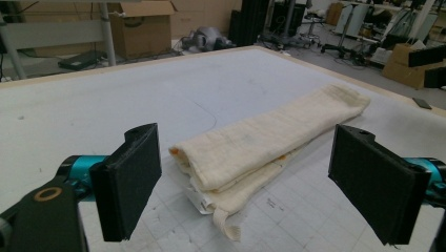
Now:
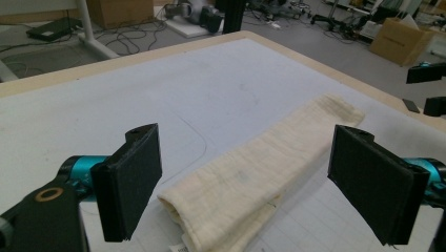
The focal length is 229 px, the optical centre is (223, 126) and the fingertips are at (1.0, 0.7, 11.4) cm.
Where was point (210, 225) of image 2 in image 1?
[217, 171]
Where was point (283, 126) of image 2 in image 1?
[289, 106]
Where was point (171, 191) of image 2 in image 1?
[183, 142]
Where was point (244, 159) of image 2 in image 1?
[251, 126]
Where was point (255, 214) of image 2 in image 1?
[261, 170]
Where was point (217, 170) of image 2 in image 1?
[225, 133]
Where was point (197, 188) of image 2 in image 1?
[206, 143]
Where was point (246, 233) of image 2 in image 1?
[253, 183]
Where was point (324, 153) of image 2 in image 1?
[329, 125]
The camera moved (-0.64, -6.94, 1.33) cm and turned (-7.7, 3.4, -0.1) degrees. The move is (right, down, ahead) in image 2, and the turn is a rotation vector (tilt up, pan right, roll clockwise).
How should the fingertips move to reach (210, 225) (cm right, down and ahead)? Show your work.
Same point in image 1: (217, 171)
Lens distortion: small
With the camera's turn undone = (217, 171) rotated by (7.7, -3.4, 0.1) degrees = (204, 140)
Disparity in y = 140 - 225 = -85 px
Pixels from centre = 140 - 126 = 14 px
Depth = (focal length * move down - pixels from centre * move ahead) / disparity = (229 * (-6.94) - 14 * 1.33) / (-85) = (-1589.26 - 18.62) / (-85) = -1607.88 / (-85) = 18.9 cm
Right of the camera = (x - centre x) * depth / focal length = (210 - 223) * 18.9 / 229 = -1.1 cm
Down from the camera = (y - centre y) * depth / focal length = (225 - 126) * 18.9 / 229 = 8.2 cm
Offset = (right, down, depth) - fingertips = (-1.1, 8.2, 18.9) - (1.0, 0.7, 11.4) = (-2.1, 7.5, 7.5) cm
Between the fingers? no
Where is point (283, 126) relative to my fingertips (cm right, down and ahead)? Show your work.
Same point in image 1: (289, 106)
Lens distortion: small
With the camera's turn undone = (289, 106) rotated by (7.7, -3.4, 0.1) degrees = (276, 75)
Disparity in y = 75 - 126 = -51 px
Pixels from centre = 75 - 126 = -51 px
Depth = (focal length * move down - pixels from centre * move ahead) / disparity = (229 * (-6.94) - (-51) * 1.33) / (-51) = (-1589.26 - (-67.83)) / (-51) = -1521.43 / (-51) = 29.8 cm
Right of the camera = (x - centre x) * depth / focal length = (283 - 223) * 29.8 / 229 = 7.8 cm
Down from the camera = (y - centre y) * depth / focal length = (126 - 126) * 29.8 / 229 = 0.0 cm
Offset = (right, down, depth) - fingertips = (7.8, 0.0, 29.8) - (1.0, 0.7, 11.4) = (6.8, -0.7, 18.4) cm
Between the fingers? no
